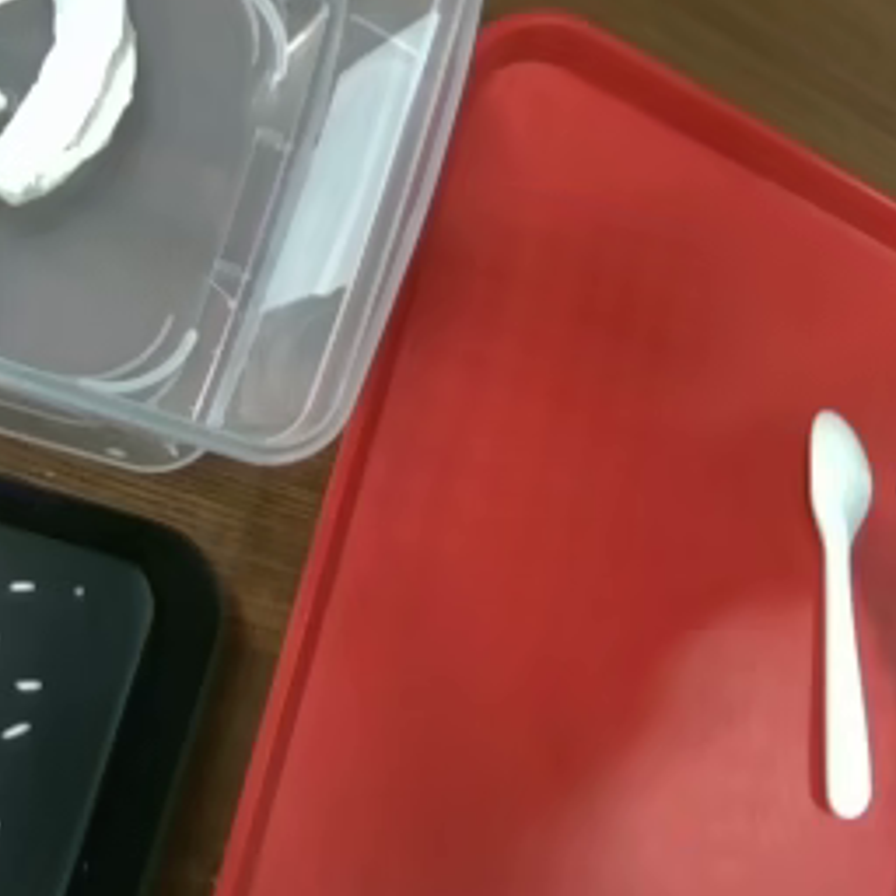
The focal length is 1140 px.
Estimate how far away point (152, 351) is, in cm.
34.0
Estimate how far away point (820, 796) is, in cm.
44.0
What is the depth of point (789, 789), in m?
0.433
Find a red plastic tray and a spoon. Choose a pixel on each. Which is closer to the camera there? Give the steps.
Red plastic tray: at (533, 820), depth ≈ 38.1 cm
Spoon: at (838, 453), depth ≈ 46.0 cm
Depths: 38.1 < 46.0
Answer: red plastic tray
